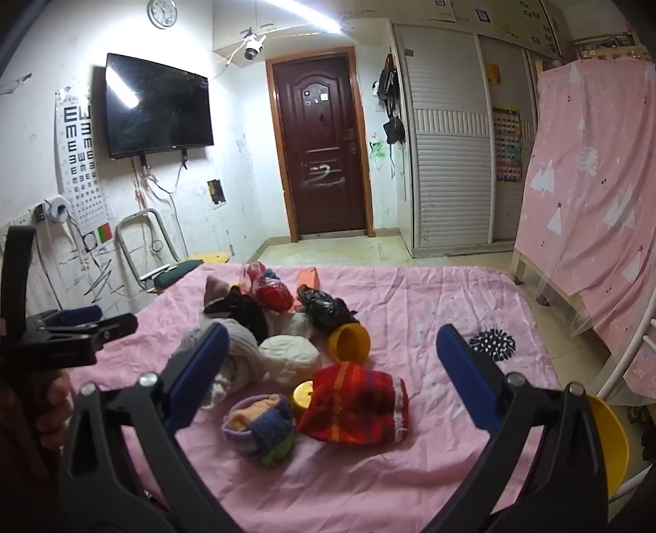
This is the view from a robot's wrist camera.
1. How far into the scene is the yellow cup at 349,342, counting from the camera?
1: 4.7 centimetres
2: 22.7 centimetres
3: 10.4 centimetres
2
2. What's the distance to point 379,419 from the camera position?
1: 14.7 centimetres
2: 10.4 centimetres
1
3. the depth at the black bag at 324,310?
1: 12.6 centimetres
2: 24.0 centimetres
2
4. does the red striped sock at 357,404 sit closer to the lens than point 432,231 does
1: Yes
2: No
1
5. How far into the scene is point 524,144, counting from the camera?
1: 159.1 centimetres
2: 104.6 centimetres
1
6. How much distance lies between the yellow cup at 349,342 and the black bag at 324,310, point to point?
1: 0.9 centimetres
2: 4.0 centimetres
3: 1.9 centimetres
2
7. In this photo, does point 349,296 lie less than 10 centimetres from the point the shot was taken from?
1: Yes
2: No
2
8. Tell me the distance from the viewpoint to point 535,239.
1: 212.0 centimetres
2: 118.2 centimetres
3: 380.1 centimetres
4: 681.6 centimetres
2
